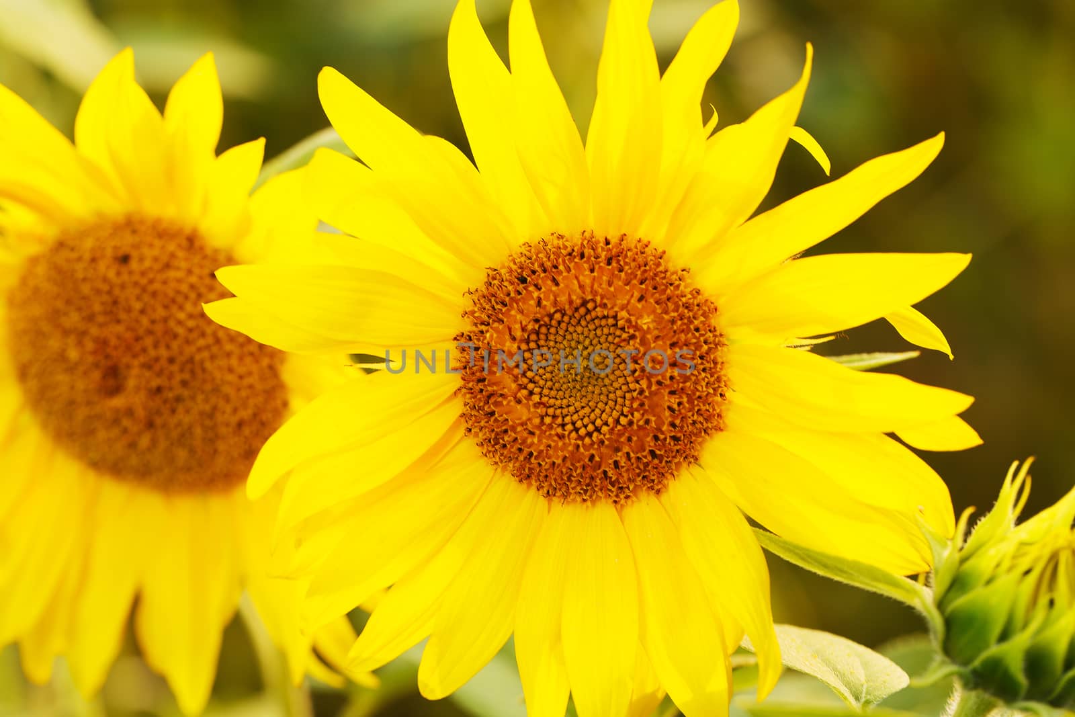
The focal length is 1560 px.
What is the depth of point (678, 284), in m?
0.464
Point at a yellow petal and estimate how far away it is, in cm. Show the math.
Position in the image: (836, 290)
Opposite edges: (720, 316), (970, 260)
Apparent size = √((970 − 720)² + (316 − 260)²) = 256 px
True size ≈ 7.1 cm
Distance from the camera = focal length × true size / apparent size = 1560 × 7.1 / 256 = 43.3 cm
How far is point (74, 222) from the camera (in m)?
0.530
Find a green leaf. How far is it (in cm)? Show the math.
Position in the image: (852, 573)
Opposite edges: (756, 537), (940, 620)
Apparent size = √((940 − 756)² + (620 − 537)²) = 202 px
True size ≈ 5.9 cm
Distance from the camera = focal length × true size / apparent size = 1560 × 5.9 / 202 = 45.6 cm
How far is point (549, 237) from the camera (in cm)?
47.6
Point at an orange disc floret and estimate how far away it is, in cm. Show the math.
Position in the image: (591, 369)
Opposite edges: (486, 283), (697, 455)
Apparent size = √((697 − 486)² + (455 − 283)²) = 272 px
True size ≈ 8.4 cm
Distance from the camera = focal length × true size / apparent size = 1560 × 8.4 / 272 = 48.2 cm
